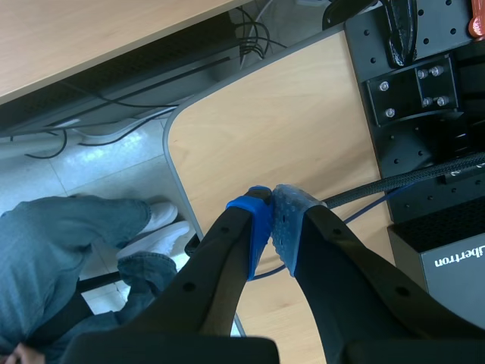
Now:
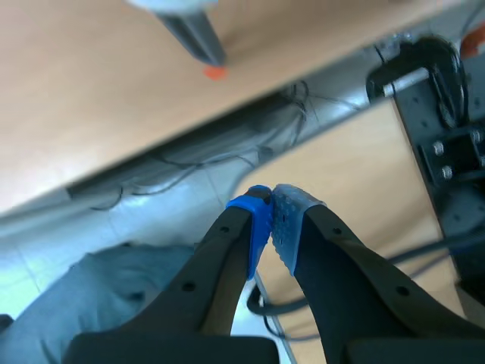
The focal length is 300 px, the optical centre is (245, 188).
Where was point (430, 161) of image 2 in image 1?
[375, 101]
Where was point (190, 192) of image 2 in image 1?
[144, 144]
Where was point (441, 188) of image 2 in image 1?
[383, 129]
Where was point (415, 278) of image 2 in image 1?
[352, 221]
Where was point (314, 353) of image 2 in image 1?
[252, 294]
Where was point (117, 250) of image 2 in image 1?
[58, 200]
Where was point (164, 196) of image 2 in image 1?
[116, 147]
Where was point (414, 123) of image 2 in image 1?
[362, 59]
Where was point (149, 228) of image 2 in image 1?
[100, 181]
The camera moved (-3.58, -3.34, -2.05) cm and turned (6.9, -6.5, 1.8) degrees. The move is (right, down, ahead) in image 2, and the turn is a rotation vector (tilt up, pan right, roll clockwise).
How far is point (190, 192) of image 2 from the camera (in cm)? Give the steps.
Same point in image 1: (144, 144)
Lens distortion: small
With the camera's turn undone = (144, 144) rotated by (-6.9, 6.5, -1.8) degrees = (181, 184)
Disparity in x = 181 − 190 = -9 px, too small to triangulate
Depth ≈ 119.7 cm
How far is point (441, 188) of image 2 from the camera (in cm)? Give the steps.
Same point in image 1: (383, 129)
Lens distortion: small
With the camera's turn undone = (383, 129) rotated by (-6.9, 6.5, -1.8) degrees = (422, 158)
Disparity in y = 158 − 188 = -30 px
Pixels from centre = 158 − 188 = -30 px
Depth = (focal length × move down − pixels from centre × move ahead) / disparity = (300 × (-3.34) − (-30) × (-2.05)) / (-30) = (-1002 − 61.5) / (-30) = -1063.5 / (-30) = 35.5 cm
